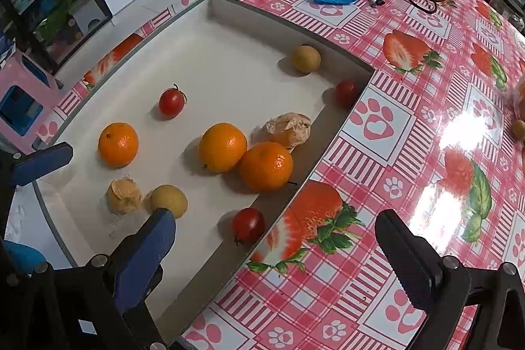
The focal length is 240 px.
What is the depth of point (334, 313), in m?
0.142
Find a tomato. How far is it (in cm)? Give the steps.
Position in the image: (249, 224)
Edge pixels: (239, 210), (255, 242)
Size in the image = √((255 − 239)² + (242 − 210)²) = 36 px
Physical size ≈ 2.4 cm
Distance from the camera = focal length × physical size / size in the image = 240 × 2.4 / 36 = 16.0 cm
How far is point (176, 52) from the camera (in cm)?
24.4
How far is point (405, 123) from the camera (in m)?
0.208
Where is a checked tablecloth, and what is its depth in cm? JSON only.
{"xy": [408, 186], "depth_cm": 18.2}
